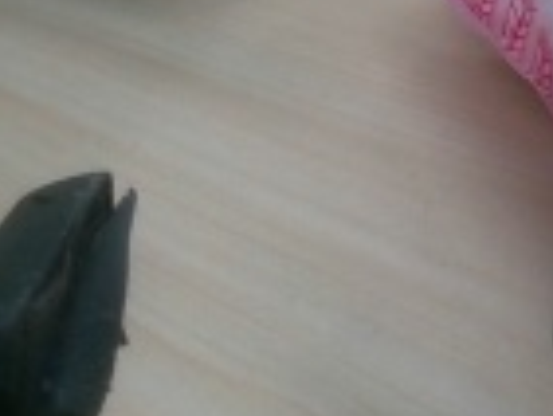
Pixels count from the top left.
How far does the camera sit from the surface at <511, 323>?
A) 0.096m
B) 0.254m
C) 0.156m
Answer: C
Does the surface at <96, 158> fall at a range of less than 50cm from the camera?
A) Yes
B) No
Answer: A
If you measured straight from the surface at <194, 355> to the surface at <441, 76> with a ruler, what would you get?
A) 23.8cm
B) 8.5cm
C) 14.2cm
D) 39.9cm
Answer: B
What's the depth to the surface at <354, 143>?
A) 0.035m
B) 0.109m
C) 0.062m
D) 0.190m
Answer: D
